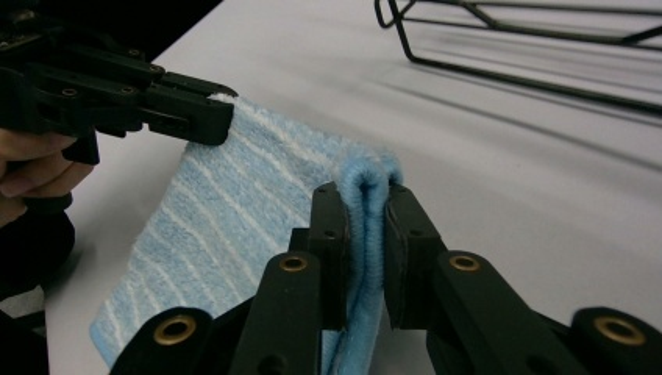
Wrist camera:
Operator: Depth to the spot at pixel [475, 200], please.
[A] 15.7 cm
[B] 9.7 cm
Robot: [A] 15.7 cm
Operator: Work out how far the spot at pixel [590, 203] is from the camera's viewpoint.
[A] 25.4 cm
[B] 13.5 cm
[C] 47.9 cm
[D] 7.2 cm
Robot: [B] 13.5 cm
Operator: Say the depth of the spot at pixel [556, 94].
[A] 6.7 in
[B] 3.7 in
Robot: [A] 6.7 in
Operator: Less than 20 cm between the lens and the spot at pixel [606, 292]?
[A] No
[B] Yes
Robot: [B] Yes
